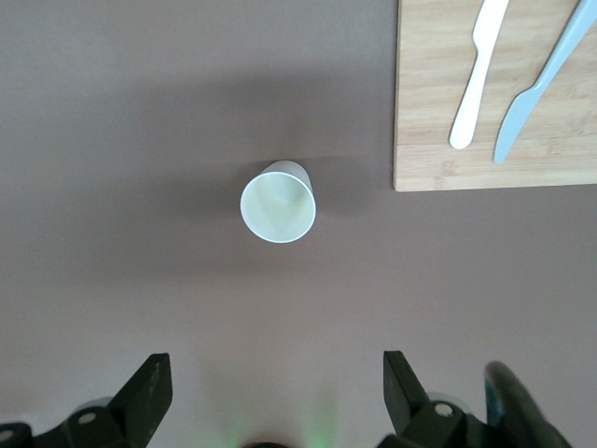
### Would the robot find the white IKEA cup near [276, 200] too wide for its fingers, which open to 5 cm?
yes

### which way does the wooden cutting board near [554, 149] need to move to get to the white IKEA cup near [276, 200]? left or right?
left

